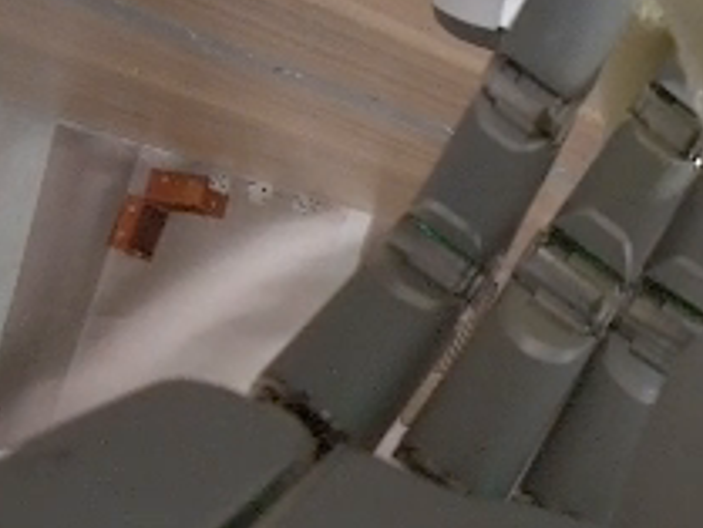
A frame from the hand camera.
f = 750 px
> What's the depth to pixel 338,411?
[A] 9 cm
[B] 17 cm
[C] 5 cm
A
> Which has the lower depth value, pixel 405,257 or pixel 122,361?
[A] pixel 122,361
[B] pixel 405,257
B
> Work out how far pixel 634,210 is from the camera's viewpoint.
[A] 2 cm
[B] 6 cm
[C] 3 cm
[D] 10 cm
D
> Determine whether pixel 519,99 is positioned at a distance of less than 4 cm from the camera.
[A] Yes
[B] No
B
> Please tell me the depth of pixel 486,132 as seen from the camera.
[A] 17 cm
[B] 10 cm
B
